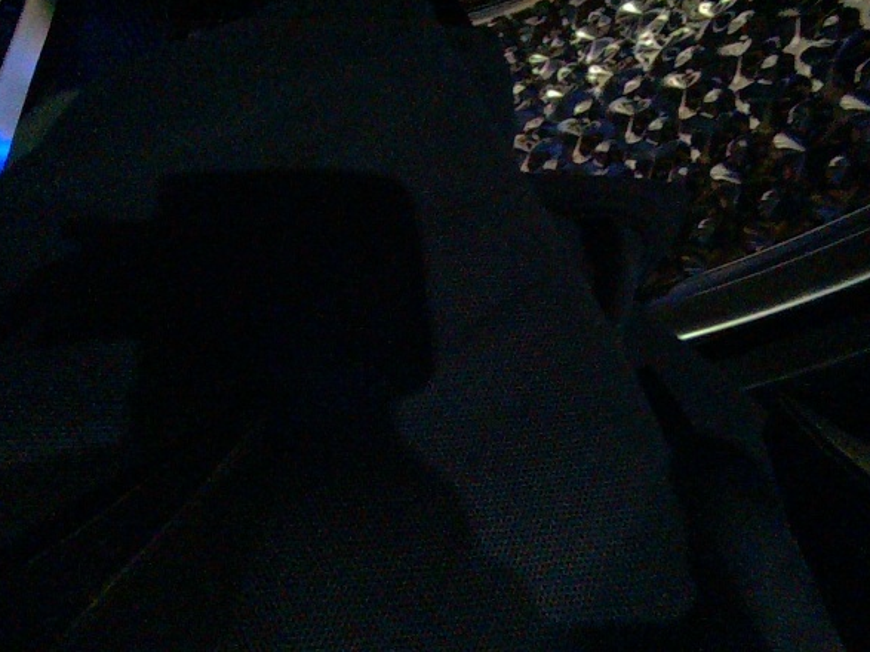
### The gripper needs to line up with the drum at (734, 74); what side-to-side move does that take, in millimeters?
right by 138 mm

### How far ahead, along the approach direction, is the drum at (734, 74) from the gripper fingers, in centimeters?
26.5 cm

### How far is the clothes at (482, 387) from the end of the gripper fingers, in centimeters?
0.9 cm

